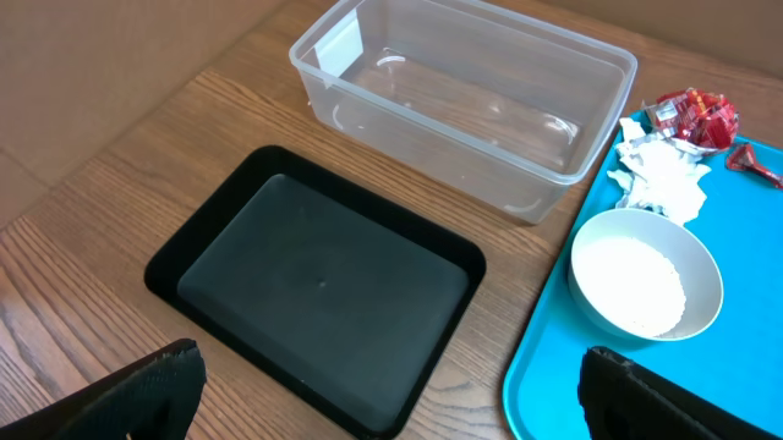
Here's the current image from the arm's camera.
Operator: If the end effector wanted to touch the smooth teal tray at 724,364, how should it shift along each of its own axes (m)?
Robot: right 0.285 meters, then down 0.188 meters, then forward 0.179 meters
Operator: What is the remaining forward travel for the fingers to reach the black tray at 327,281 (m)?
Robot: 0.253 meters
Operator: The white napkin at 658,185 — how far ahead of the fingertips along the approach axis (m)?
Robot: 0.298 meters
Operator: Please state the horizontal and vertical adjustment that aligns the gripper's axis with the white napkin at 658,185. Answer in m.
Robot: right 0.264 meters, then down 0.068 meters
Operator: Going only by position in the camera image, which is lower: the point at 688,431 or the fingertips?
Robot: the point at 688,431
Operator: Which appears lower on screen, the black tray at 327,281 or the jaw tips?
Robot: the jaw tips
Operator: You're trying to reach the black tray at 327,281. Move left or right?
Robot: left
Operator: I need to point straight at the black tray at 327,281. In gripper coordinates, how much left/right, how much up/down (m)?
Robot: left 0.065 meters, then down 0.153 meters
